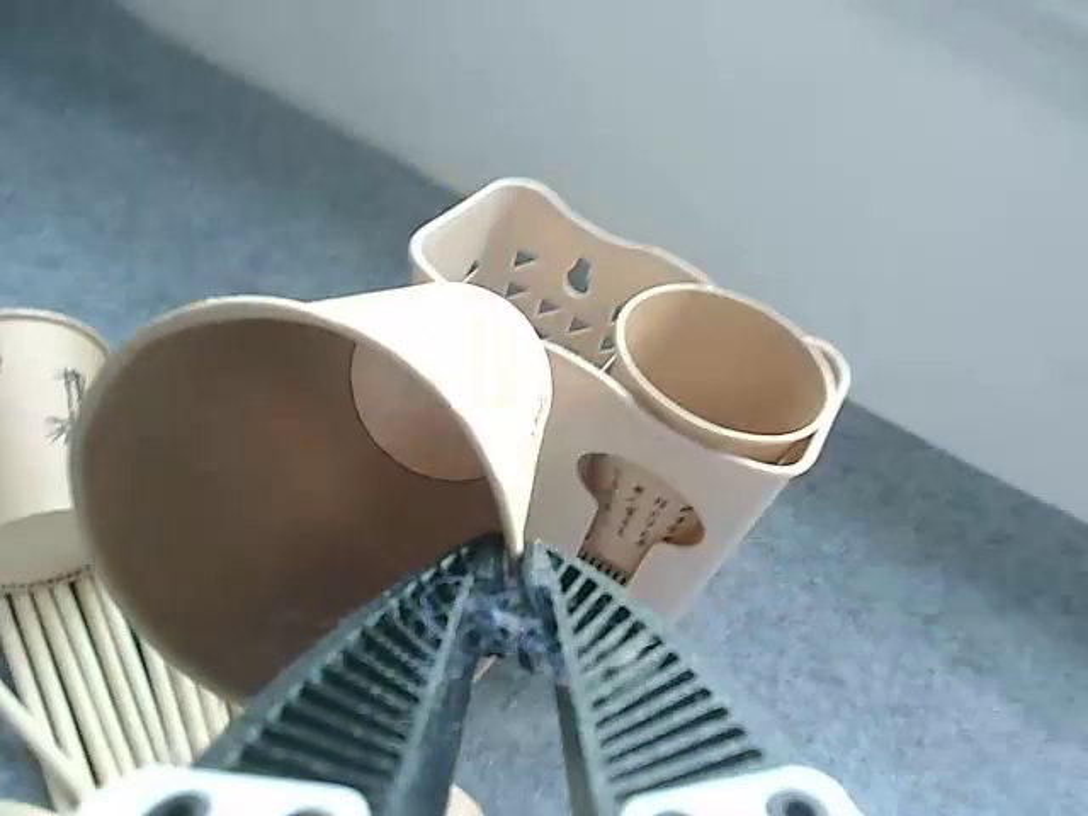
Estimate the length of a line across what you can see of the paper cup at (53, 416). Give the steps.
Actual size ≈ 10.7 cm
Edge pixels: (53, 313), (53, 580)
Size in the image = 580 − 313 = 267 px
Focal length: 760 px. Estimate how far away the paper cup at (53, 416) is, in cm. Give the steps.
Distance from the camera = focal length × actual size / size in the image = 760 × 10.7 / 267 = 30.5 cm
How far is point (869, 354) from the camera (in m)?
0.488
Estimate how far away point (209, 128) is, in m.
0.535
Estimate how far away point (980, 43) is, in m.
0.371
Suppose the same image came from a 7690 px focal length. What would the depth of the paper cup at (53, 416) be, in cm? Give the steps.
Distance from the camera = focal length × actual size / size in the image = 7690 × 10.7 / 267 = 308.2 cm
